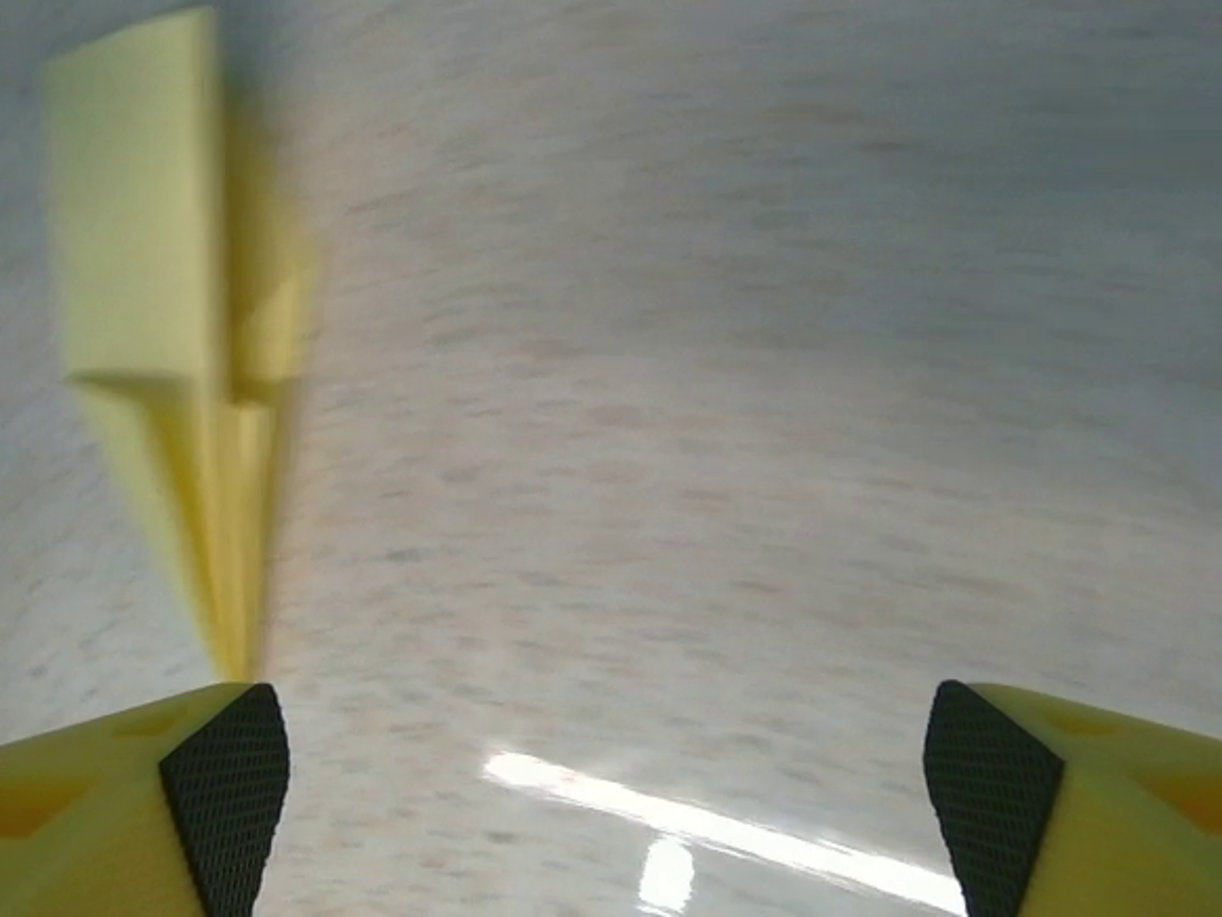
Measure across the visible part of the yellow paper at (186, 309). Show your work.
True size: about 18.1 cm
Edges: (165, 18), (211, 655)
Size in the image = sqrt((211 - 165)^2 + (655 - 18)^2) = 639 px
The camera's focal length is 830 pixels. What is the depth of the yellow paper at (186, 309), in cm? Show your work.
Distance = focal length * true size / size in the image = 830 * 18.1 / 639 = 23.5 cm
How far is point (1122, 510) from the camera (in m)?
0.153
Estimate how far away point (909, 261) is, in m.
0.167
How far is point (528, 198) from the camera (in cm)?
20.1
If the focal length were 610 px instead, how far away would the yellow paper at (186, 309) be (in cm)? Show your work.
Distance = focal length * true size / size in the image = 610 * 18.1 / 639 = 17.3 cm
